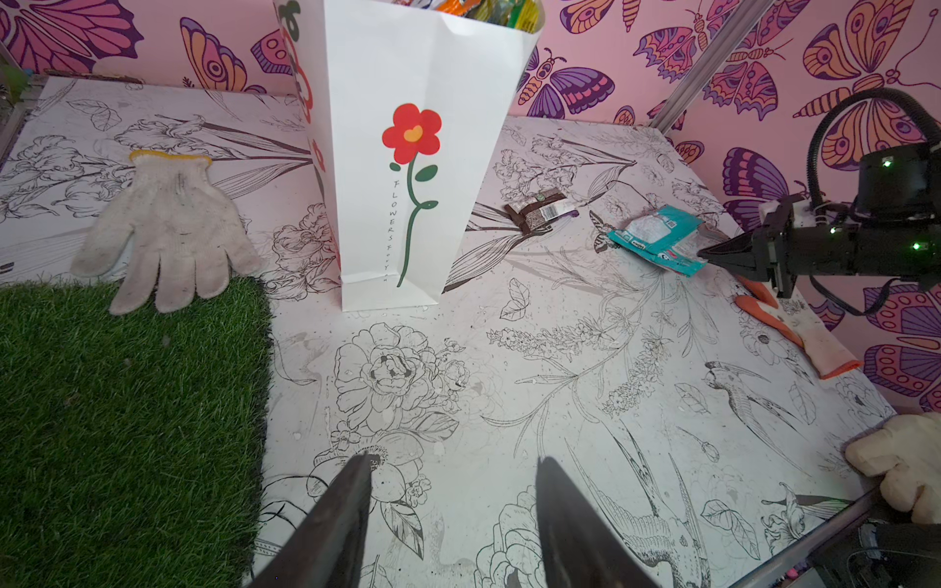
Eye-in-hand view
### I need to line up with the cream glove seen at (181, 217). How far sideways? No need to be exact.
left: 291 millimeters

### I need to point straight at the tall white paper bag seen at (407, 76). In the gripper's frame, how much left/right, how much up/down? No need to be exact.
left: 22 millimeters and up: 104 millimeters

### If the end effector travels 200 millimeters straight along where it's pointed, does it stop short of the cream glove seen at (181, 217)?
yes

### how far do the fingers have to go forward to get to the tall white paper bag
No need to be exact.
156 millimeters

